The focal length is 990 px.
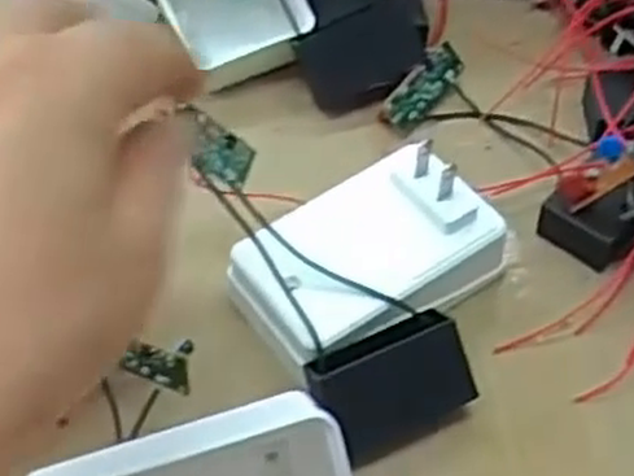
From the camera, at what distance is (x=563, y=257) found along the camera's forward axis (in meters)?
0.359

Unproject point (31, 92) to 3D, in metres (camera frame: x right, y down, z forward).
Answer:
(-0.055, -0.028, 0.191)

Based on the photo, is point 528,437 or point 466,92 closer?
point 528,437

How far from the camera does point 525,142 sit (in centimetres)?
39.7

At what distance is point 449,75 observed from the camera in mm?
415

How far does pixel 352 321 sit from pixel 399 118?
0.371ft

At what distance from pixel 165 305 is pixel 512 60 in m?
0.184

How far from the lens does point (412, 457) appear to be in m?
0.316

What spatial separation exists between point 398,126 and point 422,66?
0.028m

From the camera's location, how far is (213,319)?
354 mm

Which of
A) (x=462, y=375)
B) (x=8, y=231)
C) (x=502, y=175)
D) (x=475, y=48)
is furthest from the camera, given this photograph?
(x=475, y=48)

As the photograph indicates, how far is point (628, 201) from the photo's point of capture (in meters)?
0.341

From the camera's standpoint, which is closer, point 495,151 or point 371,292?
point 371,292

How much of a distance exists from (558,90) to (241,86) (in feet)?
0.430

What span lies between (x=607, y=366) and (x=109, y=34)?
8.09 inches

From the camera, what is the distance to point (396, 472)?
0.313m

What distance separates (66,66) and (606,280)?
0.223m

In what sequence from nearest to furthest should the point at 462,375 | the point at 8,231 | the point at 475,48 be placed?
the point at 8,231 → the point at 462,375 → the point at 475,48

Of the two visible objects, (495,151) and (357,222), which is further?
(495,151)

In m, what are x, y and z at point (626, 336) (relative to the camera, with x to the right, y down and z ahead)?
(0.105, 0.033, 0.339)

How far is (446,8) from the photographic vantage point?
0.451 m

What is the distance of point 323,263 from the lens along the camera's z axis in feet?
1.088

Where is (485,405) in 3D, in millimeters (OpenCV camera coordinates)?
(55, 55, 325)
